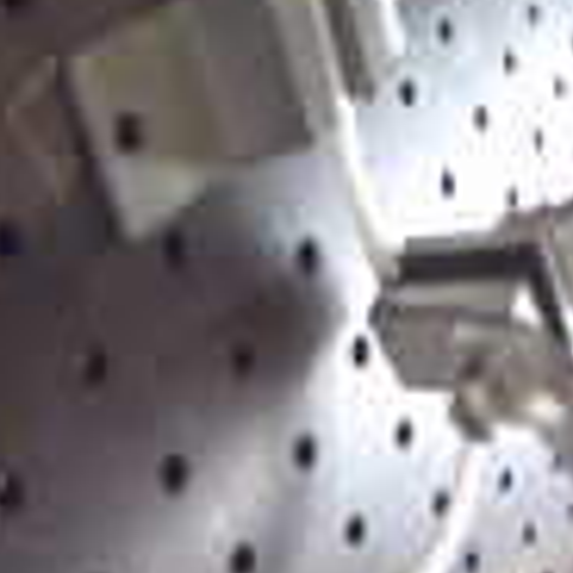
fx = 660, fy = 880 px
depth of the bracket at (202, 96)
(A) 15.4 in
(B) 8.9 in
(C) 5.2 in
C
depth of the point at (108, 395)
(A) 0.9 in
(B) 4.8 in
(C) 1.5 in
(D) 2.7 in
B
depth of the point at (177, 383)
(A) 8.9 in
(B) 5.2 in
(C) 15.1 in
B
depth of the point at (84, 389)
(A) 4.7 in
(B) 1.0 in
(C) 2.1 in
A
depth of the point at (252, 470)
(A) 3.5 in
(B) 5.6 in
B
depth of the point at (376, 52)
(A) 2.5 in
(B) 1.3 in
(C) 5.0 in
C
